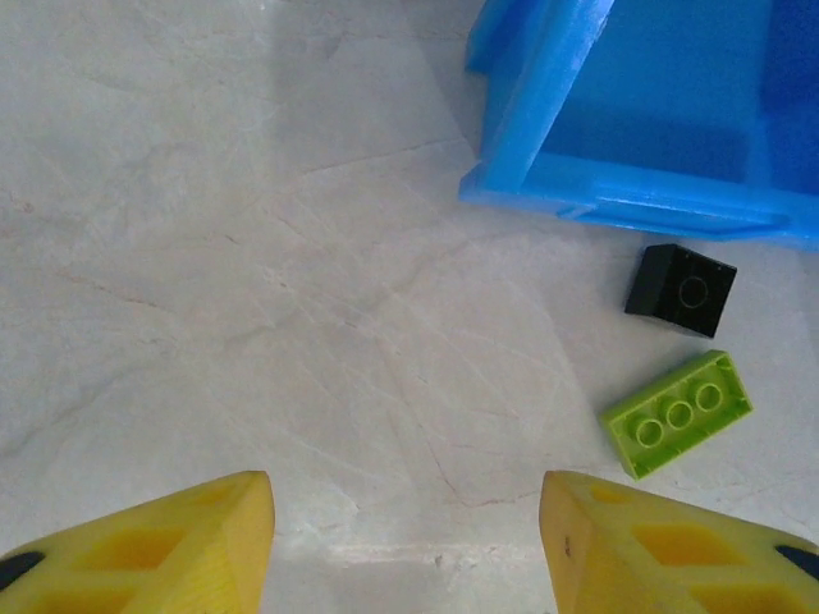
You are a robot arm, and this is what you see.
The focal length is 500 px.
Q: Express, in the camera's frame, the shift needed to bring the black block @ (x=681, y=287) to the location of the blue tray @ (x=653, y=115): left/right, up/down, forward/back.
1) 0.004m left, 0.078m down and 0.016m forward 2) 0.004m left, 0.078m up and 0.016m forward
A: 2) 0.004m left, 0.078m up and 0.016m forward
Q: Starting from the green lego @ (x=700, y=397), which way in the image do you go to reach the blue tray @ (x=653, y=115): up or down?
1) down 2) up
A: 2) up
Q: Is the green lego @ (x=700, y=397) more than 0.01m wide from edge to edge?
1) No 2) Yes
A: 2) Yes
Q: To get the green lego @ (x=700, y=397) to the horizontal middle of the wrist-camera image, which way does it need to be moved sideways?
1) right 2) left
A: 2) left
